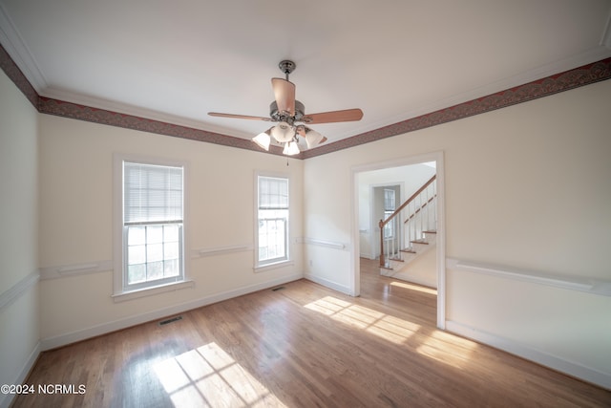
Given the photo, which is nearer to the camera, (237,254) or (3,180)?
(3,180)

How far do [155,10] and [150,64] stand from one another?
697 millimetres

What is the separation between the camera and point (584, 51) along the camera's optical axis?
1.88 m

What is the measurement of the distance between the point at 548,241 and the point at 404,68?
2166 millimetres

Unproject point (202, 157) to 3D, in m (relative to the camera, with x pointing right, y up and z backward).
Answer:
(-1.61, 0.73, -3.44)

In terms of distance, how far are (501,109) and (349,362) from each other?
310cm

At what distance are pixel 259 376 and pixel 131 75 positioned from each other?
314cm

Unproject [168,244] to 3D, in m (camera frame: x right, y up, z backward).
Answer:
(-1.99, -0.58, -3.19)

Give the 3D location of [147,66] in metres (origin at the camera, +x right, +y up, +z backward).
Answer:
(-1.46, 1.27, -2.03)

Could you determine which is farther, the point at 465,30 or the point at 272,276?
the point at 272,276

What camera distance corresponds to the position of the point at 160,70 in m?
2.08

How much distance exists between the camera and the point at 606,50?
1.83 m

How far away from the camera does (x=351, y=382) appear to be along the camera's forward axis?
1.95 metres

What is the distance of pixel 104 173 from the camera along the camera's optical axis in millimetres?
2672

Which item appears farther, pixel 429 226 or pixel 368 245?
pixel 368 245

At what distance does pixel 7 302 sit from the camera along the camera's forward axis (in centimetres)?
169

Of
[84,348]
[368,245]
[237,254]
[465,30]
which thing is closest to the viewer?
[465,30]

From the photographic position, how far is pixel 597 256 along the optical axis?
75.4 inches

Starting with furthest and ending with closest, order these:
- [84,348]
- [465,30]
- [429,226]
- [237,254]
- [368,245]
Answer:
1. [368,245]
2. [429,226]
3. [237,254]
4. [84,348]
5. [465,30]

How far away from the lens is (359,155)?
3.72 meters

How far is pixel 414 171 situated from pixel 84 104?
21.0ft

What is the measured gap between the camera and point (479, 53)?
1893mm

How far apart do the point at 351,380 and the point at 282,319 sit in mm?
1296
